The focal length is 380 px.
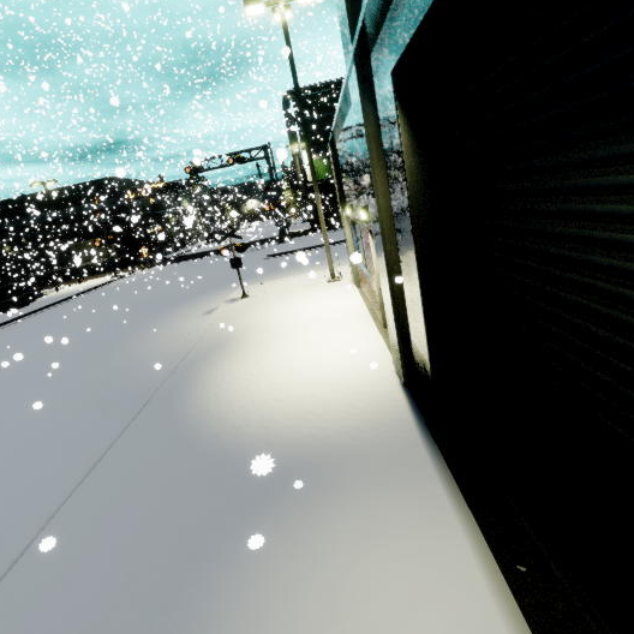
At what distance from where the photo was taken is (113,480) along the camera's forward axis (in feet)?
18.1

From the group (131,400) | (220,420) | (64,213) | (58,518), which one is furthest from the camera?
(64,213)

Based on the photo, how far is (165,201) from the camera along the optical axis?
6203cm

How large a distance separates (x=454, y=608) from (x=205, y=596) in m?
2.14

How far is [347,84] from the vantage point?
5980mm

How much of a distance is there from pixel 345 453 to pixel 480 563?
6.69ft

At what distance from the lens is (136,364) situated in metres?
11.2

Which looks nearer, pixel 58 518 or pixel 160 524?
pixel 160 524

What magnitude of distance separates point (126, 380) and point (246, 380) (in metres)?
4.18

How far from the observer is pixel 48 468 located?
262 inches

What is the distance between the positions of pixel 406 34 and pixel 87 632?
5991 millimetres

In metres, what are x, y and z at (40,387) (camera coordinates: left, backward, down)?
(7.89, -10.92, 1.98)

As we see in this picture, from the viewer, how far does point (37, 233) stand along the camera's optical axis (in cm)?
4624

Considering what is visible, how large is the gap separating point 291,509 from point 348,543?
81 centimetres

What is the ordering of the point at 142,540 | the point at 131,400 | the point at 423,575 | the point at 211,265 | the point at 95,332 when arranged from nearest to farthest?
the point at 423,575, the point at 142,540, the point at 131,400, the point at 95,332, the point at 211,265

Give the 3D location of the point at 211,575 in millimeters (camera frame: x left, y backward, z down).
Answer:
(1003, -3732, 2454)

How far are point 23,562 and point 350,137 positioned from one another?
9.05 meters

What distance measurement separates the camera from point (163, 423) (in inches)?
269

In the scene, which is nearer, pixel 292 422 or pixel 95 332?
pixel 292 422

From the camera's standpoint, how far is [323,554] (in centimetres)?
374

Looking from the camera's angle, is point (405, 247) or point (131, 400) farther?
point (131, 400)

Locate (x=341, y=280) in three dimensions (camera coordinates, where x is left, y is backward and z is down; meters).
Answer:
(-0.97, -15.28, -1.48)

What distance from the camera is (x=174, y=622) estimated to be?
11.1 ft
